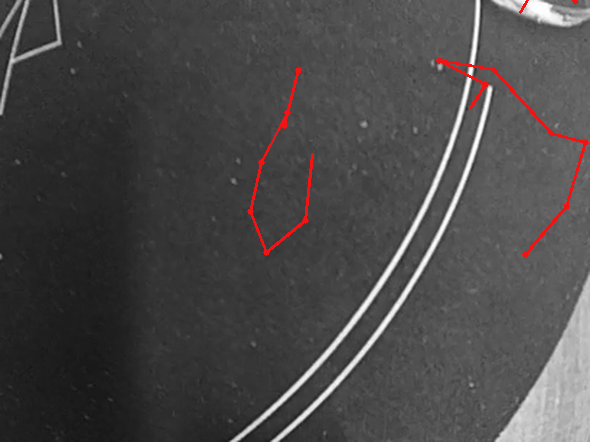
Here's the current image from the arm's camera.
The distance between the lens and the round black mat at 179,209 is 118 mm.
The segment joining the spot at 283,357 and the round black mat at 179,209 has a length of 45 mm.
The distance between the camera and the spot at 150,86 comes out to 122 mm.
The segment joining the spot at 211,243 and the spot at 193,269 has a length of 8 mm.
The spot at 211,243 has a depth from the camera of 118 mm.
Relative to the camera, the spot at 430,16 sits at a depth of 125 mm.
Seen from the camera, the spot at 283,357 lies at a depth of 115 mm.
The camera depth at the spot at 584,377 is 118 mm.
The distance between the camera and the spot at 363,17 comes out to 124 mm.
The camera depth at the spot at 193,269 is 117 mm.
